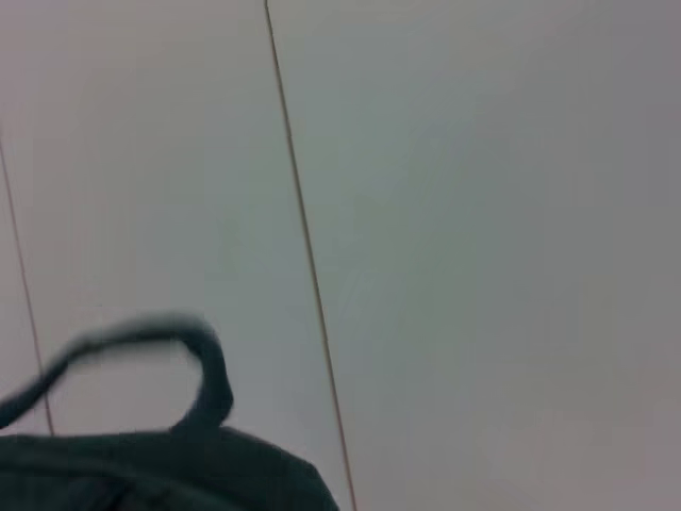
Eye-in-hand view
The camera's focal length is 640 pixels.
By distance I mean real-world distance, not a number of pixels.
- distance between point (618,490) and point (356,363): 200 millimeters
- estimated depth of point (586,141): 410 millimeters
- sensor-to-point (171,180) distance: 579 millimeters
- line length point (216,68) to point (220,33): 28 millimeters
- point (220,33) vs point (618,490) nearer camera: Point (618,490)
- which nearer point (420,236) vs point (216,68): Point (420,236)
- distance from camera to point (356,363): 505 millimeters
